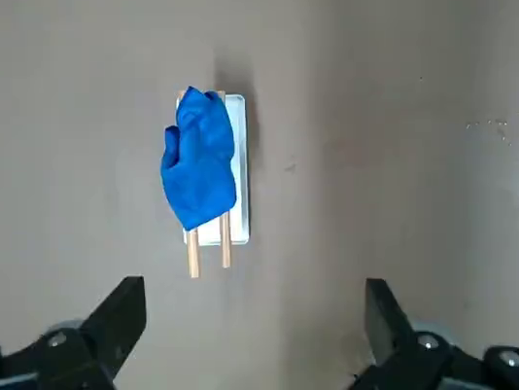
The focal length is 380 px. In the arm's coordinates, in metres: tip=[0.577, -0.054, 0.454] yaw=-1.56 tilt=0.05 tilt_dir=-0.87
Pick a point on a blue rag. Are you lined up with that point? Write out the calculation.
Blue rag: at (196, 175)
Where the gripper would land: (266, 166)
Gap right in the picture ≈ -0.078 m
Gap up in the picture ≈ 0.009 m (measured parallel to the ground, though from here the point appears below the landing spot)
Picture right, in the arm's axes = (cos(yaw), sin(yaw)) = (cos(-1.56), sin(-1.56)) = (0.011, -1.000)
Picture up, in the arm's axes = (-sin(yaw), cos(yaw)) = (1.000, 0.011)
Move = gap right * picture right + gap up * picture up = -0.078 * (0.011, -1.000) + 0.009 * (1.000, 0.011) = (0.008, 0.078) m
Goal = tip + move = (0.577, -0.054) + (0.008, 0.078) = (0.585, 0.024) m
Distance to move = sqrt(0.008^2 + 0.078^2) = 0.078 m
Lined up (within 0.02 m)? 0.078 >= 0.02, so no
